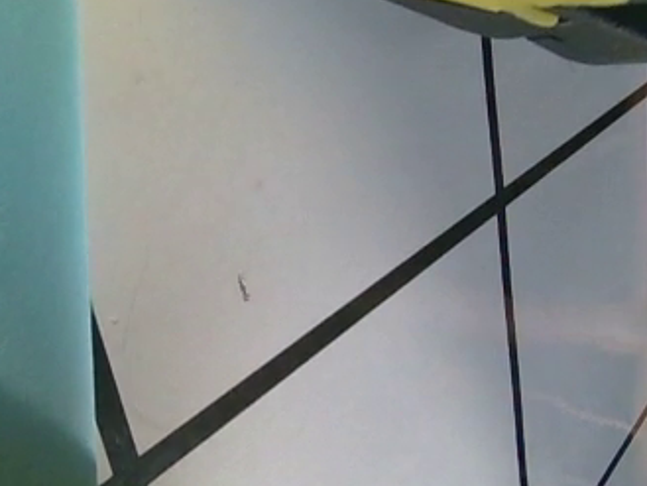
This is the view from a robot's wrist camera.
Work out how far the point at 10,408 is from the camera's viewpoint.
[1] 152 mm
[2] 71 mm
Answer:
2
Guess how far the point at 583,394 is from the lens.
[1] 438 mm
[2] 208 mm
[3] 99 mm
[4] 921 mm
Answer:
2
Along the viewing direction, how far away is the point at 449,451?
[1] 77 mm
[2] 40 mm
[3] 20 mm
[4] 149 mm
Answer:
4
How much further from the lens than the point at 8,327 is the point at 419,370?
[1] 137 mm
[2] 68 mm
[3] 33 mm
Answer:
2
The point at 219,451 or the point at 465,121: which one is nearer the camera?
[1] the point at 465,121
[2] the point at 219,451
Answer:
2
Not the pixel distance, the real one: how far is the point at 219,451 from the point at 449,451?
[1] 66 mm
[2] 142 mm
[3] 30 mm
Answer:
1
